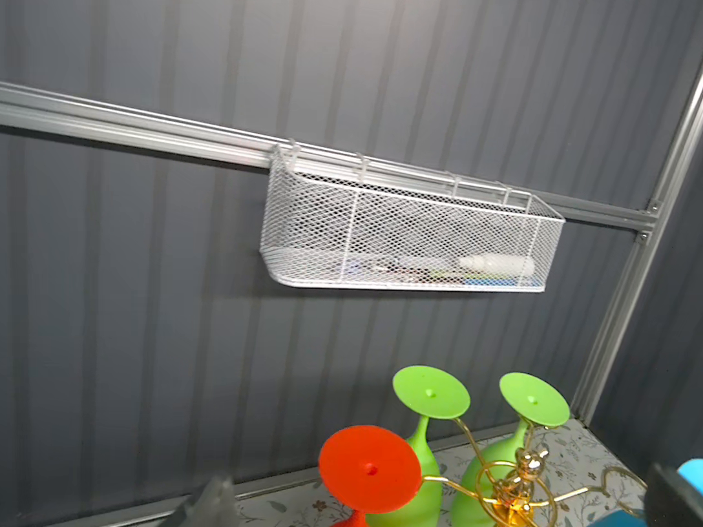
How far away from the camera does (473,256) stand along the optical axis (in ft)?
1.931

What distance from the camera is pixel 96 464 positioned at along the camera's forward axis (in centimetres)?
62.6

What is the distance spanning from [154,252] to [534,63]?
0.554 metres

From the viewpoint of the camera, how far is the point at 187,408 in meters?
0.637

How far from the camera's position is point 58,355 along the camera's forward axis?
0.560m

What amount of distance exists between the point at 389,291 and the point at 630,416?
2.119 feet

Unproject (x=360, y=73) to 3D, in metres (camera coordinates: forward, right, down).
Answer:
(0.531, 0.017, -0.216)

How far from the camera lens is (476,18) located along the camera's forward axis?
542 millimetres

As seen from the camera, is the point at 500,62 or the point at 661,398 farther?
the point at 661,398

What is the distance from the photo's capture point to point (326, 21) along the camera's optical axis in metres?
0.499

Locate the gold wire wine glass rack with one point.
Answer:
(514, 491)

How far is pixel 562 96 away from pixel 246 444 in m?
0.695

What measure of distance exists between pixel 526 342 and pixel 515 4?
22.58 inches

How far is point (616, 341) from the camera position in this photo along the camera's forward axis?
2.909 ft

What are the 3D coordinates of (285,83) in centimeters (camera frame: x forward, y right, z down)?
(51.3, -6.8, -19.2)

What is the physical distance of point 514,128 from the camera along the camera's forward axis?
628mm

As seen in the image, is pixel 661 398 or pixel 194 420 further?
pixel 661 398

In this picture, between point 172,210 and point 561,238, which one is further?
point 561,238
